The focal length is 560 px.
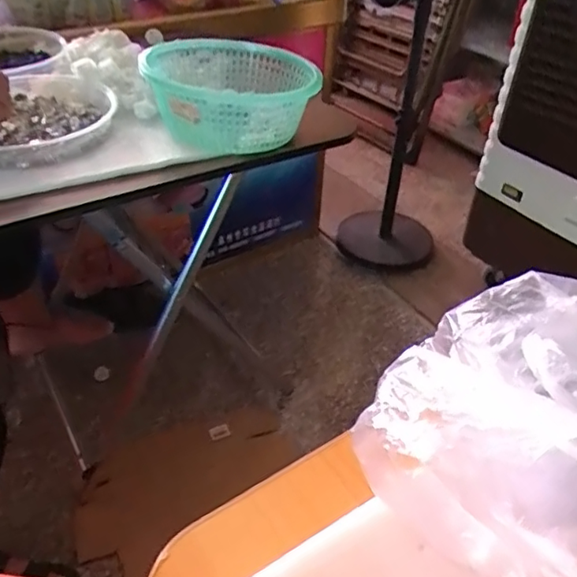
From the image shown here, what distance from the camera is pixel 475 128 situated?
93.94 inches

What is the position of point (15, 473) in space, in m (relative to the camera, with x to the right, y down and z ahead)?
(-0.536, 0.362, 1.106)

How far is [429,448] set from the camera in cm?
23.8

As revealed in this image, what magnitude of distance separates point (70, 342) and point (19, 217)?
66.1 cm

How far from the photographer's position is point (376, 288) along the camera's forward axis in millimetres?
1620

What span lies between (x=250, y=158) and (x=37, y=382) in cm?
79.0

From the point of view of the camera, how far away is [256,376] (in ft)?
4.421

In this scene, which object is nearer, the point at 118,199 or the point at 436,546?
the point at 436,546

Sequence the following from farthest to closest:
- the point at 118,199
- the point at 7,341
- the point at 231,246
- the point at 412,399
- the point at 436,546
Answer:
1. the point at 231,246
2. the point at 7,341
3. the point at 118,199
4. the point at 436,546
5. the point at 412,399

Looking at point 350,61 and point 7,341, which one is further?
point 350,61

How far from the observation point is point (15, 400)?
48.10 inches

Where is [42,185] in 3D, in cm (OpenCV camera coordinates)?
(-29.4, -12.3, 67.5)

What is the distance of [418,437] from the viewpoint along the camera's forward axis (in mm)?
243

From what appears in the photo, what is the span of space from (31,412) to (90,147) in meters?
0.694

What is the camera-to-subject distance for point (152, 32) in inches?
44.02

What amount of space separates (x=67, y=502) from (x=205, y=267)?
671 mm

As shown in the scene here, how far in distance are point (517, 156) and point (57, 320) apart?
3.614ft

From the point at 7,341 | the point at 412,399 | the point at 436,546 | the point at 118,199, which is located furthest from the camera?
the point at 7,341

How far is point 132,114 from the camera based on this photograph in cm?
83.4

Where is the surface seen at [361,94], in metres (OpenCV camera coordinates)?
(0.321, -0.855, 2.480)

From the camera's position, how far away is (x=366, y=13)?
2.305m

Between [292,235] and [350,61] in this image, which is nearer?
[292,235]

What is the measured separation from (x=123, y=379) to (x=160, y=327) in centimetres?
43.5
